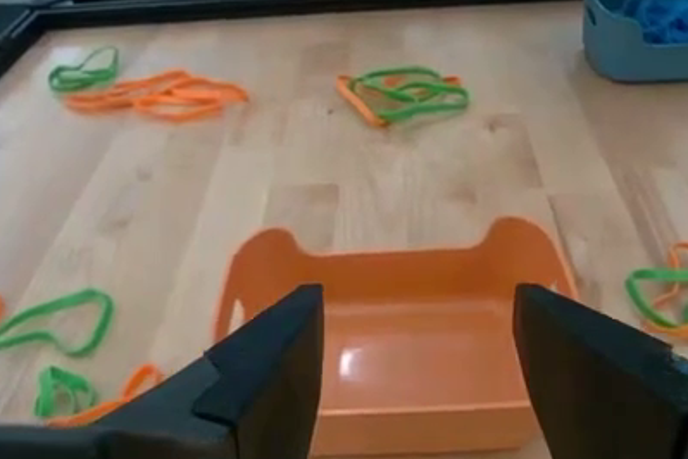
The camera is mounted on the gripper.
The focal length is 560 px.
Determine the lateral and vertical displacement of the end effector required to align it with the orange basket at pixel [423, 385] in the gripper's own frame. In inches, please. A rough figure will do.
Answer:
right: 1, then down: 4
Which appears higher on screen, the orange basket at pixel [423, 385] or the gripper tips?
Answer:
the gripper tips
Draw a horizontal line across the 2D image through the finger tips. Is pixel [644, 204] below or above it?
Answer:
above
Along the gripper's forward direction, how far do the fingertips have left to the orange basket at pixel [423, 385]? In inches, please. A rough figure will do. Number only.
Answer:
5
